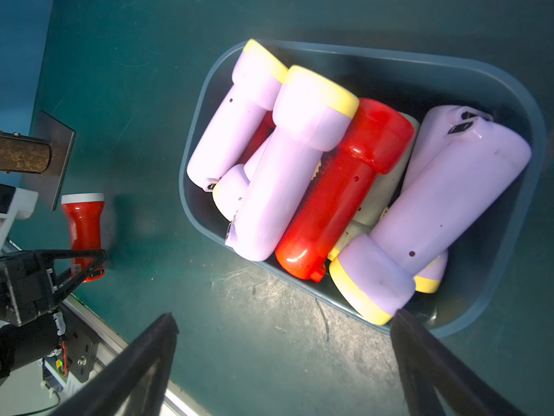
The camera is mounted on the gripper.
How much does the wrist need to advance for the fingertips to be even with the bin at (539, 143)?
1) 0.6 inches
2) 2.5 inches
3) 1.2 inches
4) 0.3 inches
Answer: 2)
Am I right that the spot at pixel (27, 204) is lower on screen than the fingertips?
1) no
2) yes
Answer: 1)
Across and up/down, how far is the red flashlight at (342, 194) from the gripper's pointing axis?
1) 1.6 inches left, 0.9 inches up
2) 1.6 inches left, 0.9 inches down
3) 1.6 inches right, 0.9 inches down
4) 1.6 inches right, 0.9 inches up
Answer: 4)
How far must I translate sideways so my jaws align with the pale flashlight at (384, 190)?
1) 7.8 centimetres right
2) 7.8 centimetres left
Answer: 1)
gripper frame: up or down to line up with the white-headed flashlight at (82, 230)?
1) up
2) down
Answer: 2)
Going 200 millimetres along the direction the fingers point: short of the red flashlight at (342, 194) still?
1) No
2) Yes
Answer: 1)
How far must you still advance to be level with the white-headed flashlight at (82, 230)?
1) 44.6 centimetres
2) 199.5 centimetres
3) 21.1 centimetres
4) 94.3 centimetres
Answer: 3)
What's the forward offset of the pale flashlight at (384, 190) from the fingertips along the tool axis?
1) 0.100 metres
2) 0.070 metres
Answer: 1)
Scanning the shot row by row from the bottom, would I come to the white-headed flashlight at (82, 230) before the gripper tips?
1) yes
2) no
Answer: 2)
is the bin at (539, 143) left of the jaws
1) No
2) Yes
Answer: 1)
